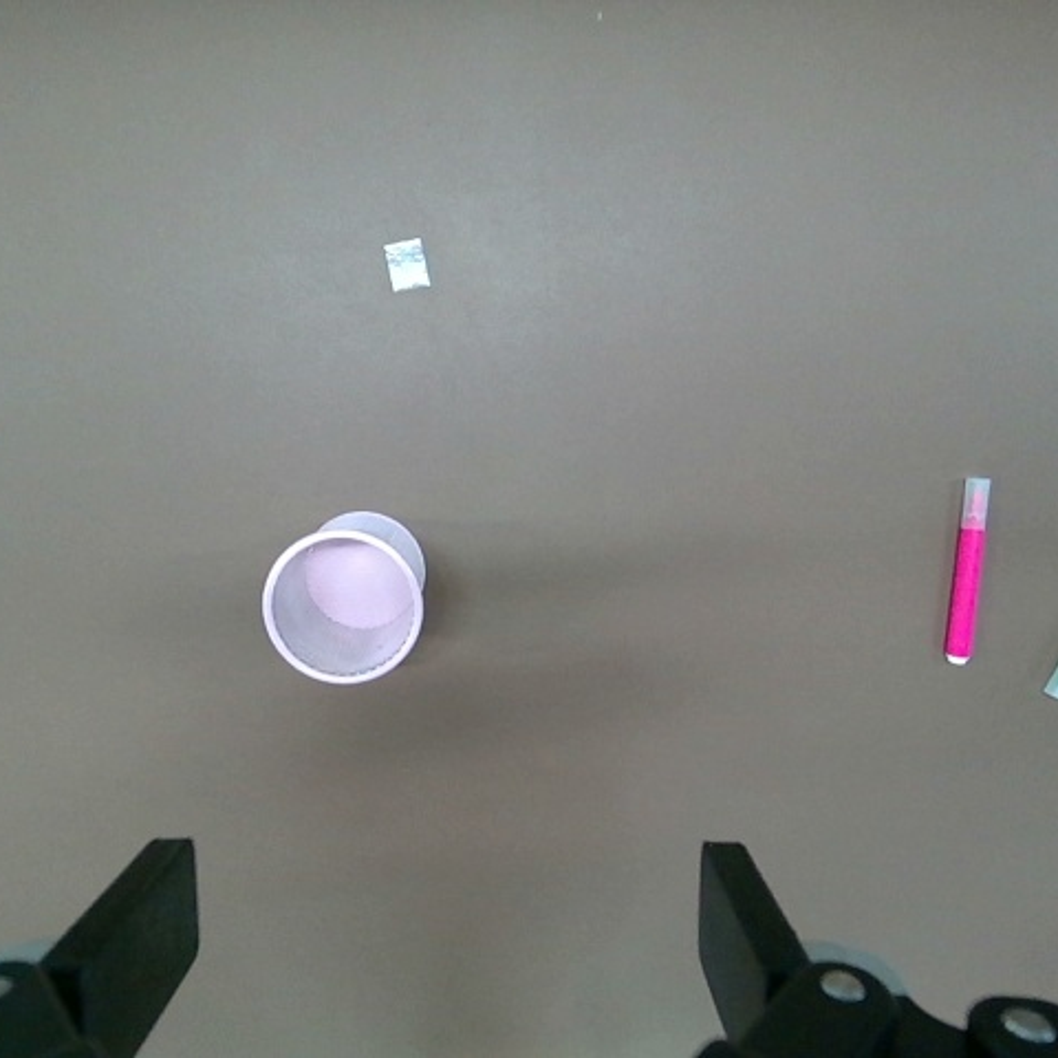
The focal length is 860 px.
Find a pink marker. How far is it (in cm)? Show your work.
Pixel: (975, 486)
Opposite edges: (956, 664), (978, 478)
Apparent size = √((978 − 956)² + (664 − 478)²) = 187 px
Actual size ≈ 13.1 cm
Distance = focal length × actual size / apparent size = 860 × 13.1 / 187 = 60.2 cm
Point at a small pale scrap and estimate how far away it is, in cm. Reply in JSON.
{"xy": [406, 265], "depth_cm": 54.8}
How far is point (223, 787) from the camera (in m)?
0.607
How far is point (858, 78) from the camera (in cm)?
53.6
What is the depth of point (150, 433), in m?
0.561
